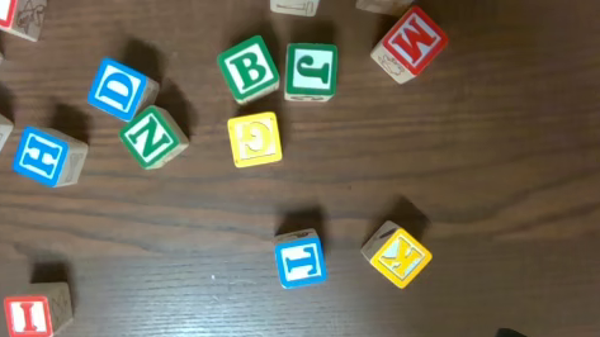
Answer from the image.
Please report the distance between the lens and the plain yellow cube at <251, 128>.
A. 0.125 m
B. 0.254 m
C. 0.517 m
B
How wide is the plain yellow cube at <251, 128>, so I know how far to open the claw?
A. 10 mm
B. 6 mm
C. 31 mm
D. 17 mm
C
